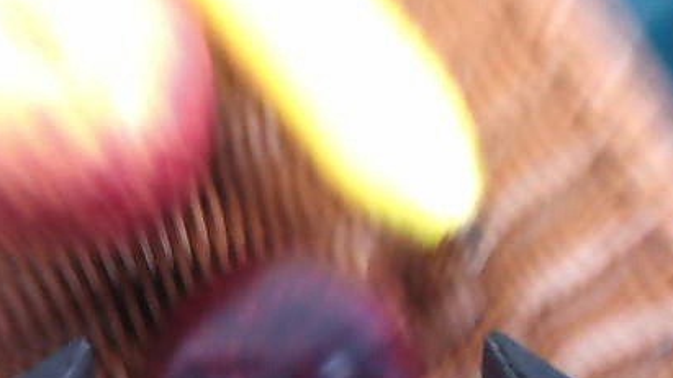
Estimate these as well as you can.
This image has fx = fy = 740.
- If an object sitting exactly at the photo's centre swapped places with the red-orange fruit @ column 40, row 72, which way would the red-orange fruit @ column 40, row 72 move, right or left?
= right
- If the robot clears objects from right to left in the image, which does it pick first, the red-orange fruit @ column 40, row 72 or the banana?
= the banana
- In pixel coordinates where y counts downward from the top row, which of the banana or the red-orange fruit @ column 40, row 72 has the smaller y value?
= the banana
